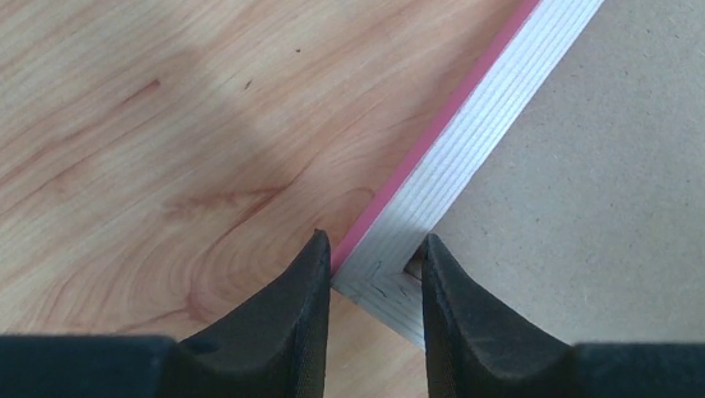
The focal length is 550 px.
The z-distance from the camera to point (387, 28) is 152 millimetres.
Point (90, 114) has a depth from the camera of 149 millimetres.
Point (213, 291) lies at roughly 161 millimetres from the camera.
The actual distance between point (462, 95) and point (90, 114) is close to 100 millimetres.
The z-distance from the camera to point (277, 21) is 149 millimetres.
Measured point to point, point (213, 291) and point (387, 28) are 89 millimetres apart.
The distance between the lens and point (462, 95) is 146 millimetres.
